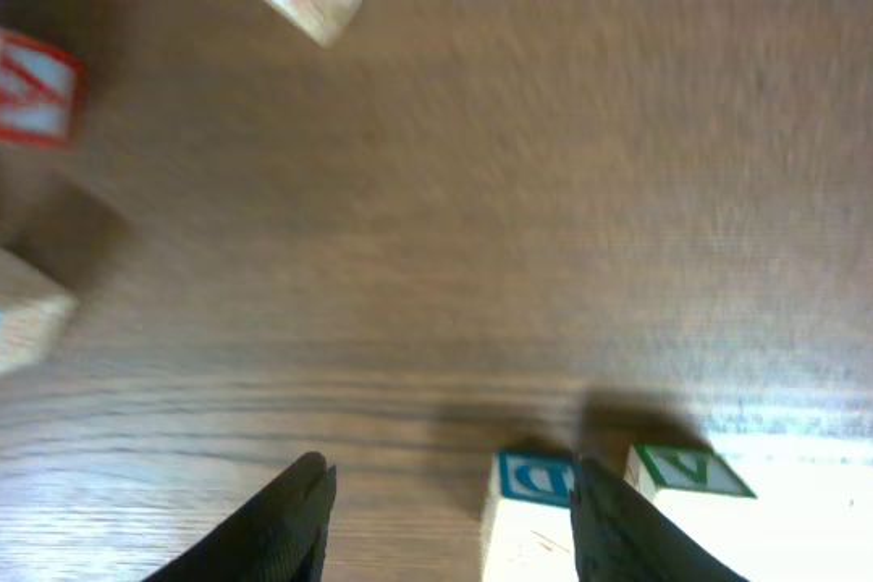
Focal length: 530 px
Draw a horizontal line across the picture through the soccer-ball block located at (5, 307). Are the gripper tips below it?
yes
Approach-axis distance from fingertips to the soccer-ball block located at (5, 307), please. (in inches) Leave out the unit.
2.6
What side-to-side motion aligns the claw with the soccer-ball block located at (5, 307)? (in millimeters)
132 to the left
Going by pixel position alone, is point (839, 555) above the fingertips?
no
